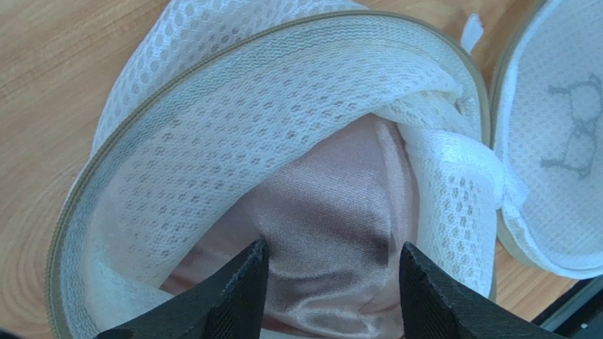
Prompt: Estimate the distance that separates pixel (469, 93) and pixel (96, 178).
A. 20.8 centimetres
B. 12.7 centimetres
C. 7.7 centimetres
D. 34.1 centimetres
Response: B

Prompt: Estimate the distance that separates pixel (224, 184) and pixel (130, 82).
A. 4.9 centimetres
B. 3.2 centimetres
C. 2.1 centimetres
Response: A

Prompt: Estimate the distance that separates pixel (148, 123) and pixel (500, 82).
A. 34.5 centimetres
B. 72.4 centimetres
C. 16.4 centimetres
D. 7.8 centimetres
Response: C

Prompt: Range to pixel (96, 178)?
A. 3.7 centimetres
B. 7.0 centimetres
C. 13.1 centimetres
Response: C

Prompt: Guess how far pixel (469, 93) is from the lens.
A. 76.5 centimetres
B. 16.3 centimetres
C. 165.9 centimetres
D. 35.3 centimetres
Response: B

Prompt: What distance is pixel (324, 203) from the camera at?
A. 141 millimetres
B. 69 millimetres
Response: A

